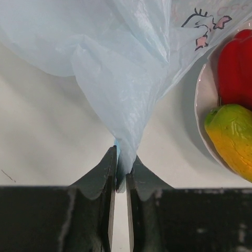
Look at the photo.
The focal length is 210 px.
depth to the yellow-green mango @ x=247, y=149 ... 7.9 inches
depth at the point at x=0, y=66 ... 10.7 inches
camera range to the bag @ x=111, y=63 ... 5.8 inches
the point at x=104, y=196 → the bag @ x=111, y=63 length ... 4.2 inches
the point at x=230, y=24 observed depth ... 9.0 inches
